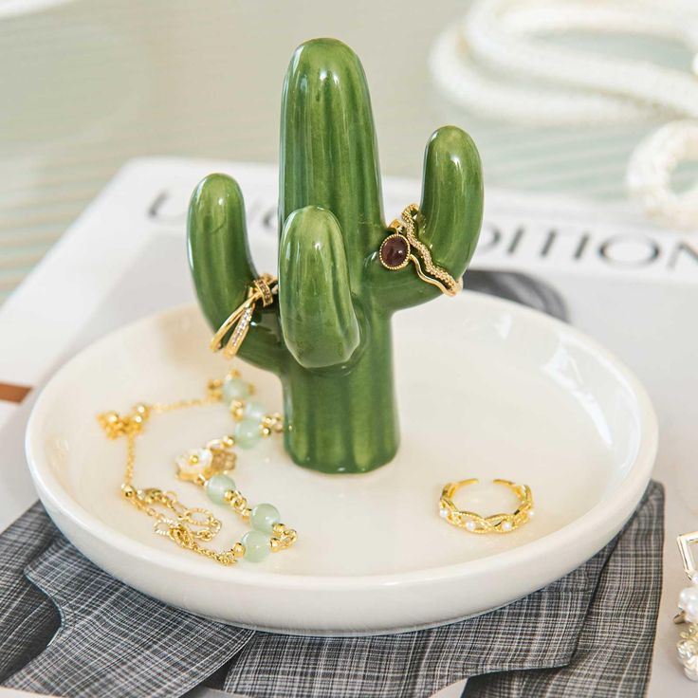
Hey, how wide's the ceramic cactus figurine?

5.4 centimeters

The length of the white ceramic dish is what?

12.6 centimeters

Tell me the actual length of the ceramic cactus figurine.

8.2 centimeters

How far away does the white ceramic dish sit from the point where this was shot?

33.2 centimeters

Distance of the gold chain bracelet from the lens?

34.3 centimeters

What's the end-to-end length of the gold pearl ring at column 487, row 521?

1.8 centimeters

